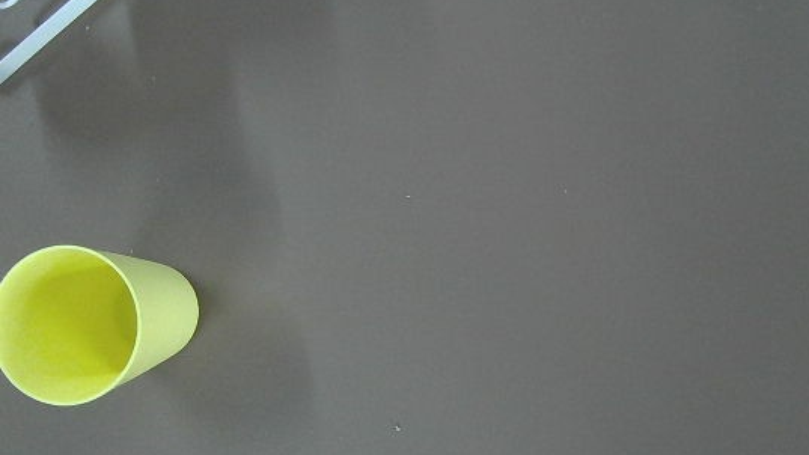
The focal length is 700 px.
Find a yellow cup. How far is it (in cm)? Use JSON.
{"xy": [76, 324], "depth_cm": 38.5}
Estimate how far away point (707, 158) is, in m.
0.396
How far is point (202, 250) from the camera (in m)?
0.413
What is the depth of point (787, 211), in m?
0.393
